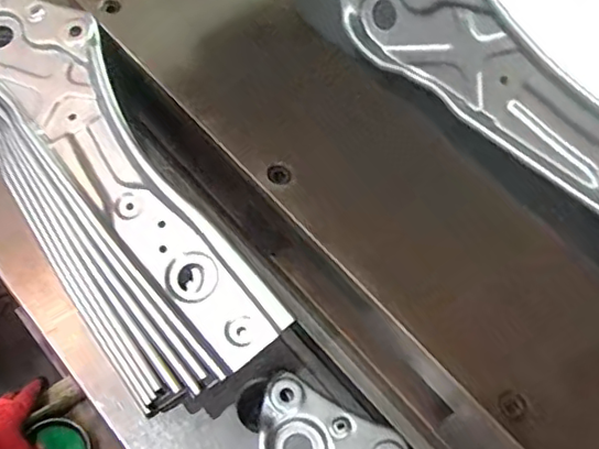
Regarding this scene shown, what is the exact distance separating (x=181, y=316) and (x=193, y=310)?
12mm

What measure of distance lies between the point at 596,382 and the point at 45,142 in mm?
482

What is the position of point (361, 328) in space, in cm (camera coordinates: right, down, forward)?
(5.5, 9.4, 57.2)

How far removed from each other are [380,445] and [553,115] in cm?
29.7

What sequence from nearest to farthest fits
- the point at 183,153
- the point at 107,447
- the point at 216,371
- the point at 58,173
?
the point at 216,371
the point at 58,173
the point at 183,153
the point at 107,447

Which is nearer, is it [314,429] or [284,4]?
[314,429]

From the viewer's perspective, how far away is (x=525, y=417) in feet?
1.48

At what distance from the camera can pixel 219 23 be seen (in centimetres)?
59.8

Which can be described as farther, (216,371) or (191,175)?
(191,175)

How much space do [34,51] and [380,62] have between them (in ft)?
1.04

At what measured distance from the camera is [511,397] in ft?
1.50

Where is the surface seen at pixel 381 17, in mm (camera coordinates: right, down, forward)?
(68, -174, 537)

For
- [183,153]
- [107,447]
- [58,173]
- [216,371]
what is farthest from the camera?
[107,447]

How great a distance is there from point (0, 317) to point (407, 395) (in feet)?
4.42

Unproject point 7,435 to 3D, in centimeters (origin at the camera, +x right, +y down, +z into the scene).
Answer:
(-27.1, 19.5, 56.4)

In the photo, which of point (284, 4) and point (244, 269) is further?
point (284, 4)

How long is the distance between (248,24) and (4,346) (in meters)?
1.31

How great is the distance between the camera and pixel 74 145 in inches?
21.47

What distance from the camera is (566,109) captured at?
0.47 m

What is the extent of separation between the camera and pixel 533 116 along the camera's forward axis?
0.48 m

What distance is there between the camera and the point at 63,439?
0.68 m

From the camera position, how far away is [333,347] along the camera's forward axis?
0.59m

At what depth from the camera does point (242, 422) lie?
21.54 inches
